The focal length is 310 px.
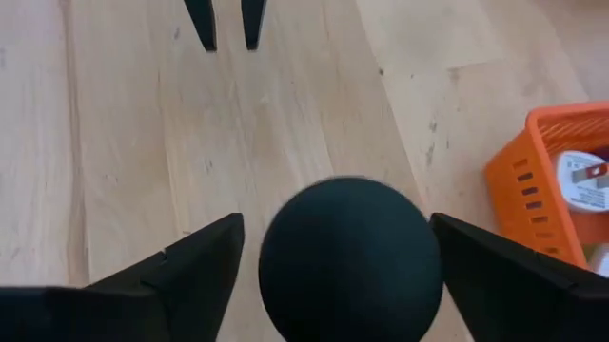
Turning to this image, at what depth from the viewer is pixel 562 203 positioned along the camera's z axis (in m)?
0.14

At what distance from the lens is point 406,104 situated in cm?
20.3

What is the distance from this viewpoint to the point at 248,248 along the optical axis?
17.2 cm

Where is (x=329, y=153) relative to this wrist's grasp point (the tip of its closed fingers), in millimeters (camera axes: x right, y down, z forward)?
(5, -30, 81)

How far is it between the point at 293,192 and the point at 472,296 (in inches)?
4.47

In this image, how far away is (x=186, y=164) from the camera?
179 millimetres

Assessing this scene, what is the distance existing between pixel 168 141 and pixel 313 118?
0.287ft

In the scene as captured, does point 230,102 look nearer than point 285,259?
No

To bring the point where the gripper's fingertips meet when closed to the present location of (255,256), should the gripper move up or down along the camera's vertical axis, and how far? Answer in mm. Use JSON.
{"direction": "down", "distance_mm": 28}

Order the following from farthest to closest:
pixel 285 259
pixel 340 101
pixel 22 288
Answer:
pixel 340 101 → pixel 285 259 → pixel 22 288

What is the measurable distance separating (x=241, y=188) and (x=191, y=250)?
105 millimetres

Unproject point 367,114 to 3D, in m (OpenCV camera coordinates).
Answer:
(0.041, -0.037, 0.198)

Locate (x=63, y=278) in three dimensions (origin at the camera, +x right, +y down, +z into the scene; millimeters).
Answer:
(-125, 55, 158)

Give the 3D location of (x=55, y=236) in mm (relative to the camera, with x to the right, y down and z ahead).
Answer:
(-132, 34, 163)

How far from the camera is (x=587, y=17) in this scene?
0.23 meters

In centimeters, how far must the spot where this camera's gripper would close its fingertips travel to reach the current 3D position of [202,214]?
9.4

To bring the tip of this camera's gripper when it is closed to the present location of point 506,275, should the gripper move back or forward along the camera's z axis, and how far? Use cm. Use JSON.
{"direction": "back", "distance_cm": 3.9}

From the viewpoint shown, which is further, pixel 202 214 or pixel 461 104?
pixel 461 104

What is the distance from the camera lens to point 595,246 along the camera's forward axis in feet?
0.52

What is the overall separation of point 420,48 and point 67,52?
226 millimetres

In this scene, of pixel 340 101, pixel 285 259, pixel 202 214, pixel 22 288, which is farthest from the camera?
pixel 340 101

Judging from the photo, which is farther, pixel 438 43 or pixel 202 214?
pixel 438 43

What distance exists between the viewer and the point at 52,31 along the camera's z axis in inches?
7.46

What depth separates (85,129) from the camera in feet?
0.58

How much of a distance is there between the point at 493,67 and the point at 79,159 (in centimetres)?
27.0

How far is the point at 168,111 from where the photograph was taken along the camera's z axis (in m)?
0.18

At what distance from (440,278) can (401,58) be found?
17.4 cm
